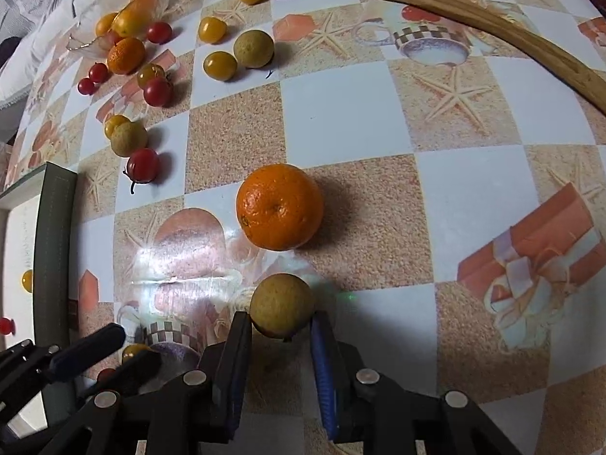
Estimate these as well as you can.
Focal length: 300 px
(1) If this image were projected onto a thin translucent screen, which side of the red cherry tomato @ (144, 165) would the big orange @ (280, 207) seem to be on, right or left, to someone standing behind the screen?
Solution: Left.
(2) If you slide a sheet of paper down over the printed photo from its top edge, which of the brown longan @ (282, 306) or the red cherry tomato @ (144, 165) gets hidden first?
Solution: The red cherry tomato.
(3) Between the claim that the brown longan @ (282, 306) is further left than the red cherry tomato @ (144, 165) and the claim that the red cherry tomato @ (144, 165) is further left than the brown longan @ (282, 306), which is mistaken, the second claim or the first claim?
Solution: The first claim.
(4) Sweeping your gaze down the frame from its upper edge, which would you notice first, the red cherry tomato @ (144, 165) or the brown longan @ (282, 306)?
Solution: The red cherry tomato.
